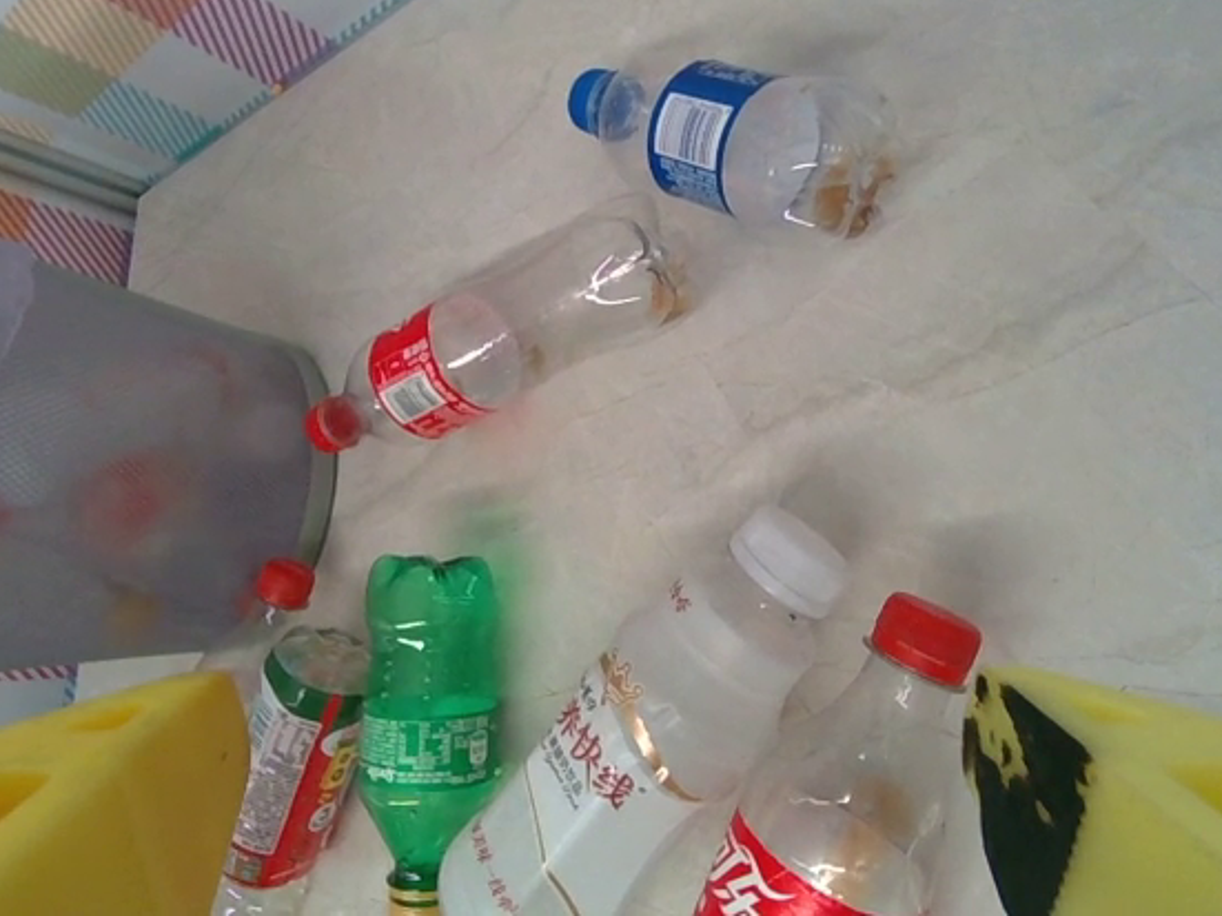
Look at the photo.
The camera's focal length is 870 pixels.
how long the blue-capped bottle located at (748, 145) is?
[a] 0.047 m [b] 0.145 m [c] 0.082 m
[b]
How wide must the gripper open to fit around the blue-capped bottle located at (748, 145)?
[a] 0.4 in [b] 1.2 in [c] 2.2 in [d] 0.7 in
[c]
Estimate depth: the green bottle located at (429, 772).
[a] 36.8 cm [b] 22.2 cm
[a]
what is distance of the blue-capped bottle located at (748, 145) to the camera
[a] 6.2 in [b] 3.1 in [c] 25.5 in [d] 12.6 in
[d]
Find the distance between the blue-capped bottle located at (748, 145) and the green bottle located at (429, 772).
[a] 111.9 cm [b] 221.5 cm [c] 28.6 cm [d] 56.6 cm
[c]
